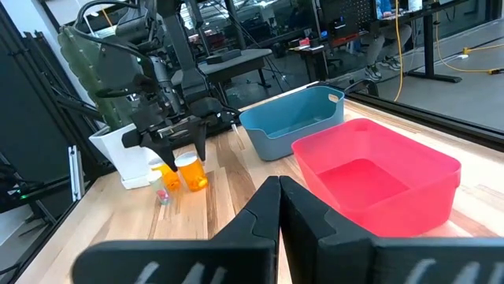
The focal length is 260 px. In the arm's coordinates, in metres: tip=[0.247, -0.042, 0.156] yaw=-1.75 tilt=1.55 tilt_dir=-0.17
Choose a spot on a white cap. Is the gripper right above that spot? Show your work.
White cap: pixel (187, 158)
Spot straight below the gripper: below the image
Gap right in the image ≈ -0.180 m
Gap up in the image ≈ 0.344 m
Image right, in the arm's axes = (cos(yaw), sin(yaw)) = (cos(-1.75), sin(-1.75)) = (-0.178, -0.984)
Image up, in the arm's axes = (-sin(yaw), cos(yaw)) = (0.984, -0.178)
Move = gap right × image right + gap up × image up = -0.180 × (-0.178, -0.984) + 0.344 × (0.984, -0.178) = (0.371, 0.116) m
New position = tip + move = (0.247, -0.042) + (0.371, 0.116) = (0.618, 0.074) m
Length of the move = √(0.371² + 0.116²) = 0.389 m
Lined up (within 0.02 m)? 0.389 ≥ 0.02, so no
